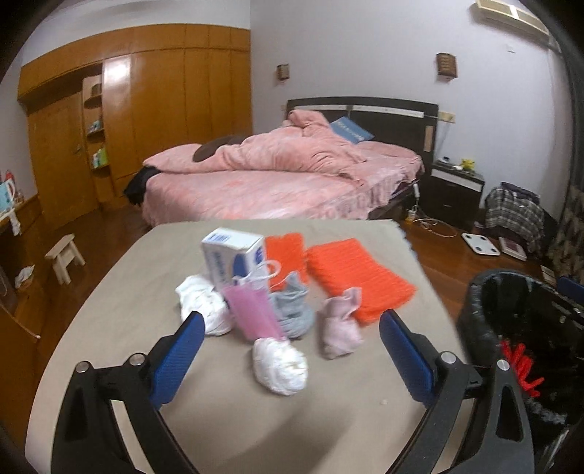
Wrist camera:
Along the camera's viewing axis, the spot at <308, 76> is 2225 millimeters out.
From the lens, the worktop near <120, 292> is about 286 millimeters away.
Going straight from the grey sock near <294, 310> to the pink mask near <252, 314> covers 49 millimeters.
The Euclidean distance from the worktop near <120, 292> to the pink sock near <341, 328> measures 343 millimeters.
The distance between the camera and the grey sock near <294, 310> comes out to 215 millimeters.
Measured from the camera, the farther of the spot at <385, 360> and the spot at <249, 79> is the spot at <249, 79>.
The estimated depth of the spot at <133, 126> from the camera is 1959 millimeters.
